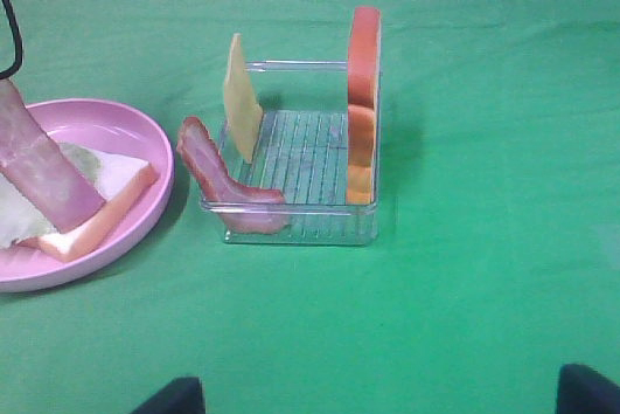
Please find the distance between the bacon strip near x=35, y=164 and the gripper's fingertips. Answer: 403 millimetres
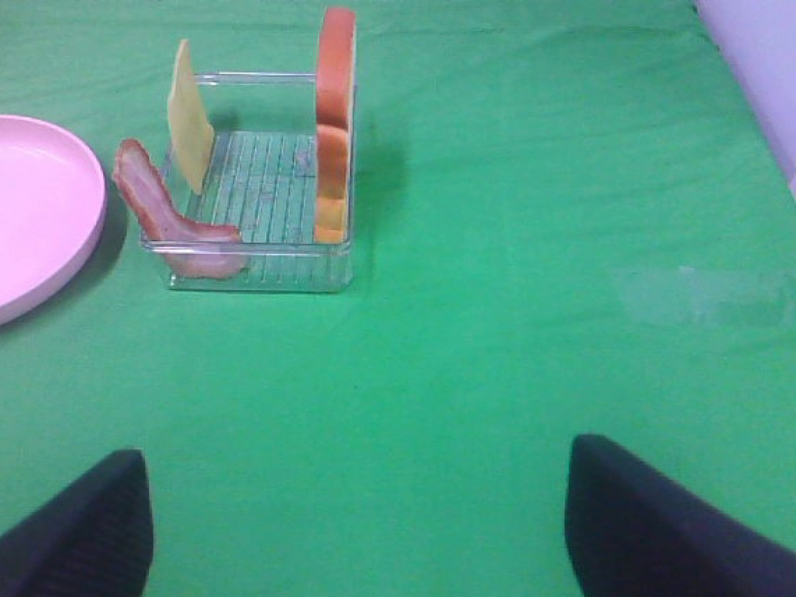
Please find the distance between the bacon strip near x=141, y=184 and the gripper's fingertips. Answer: 358 millimetres
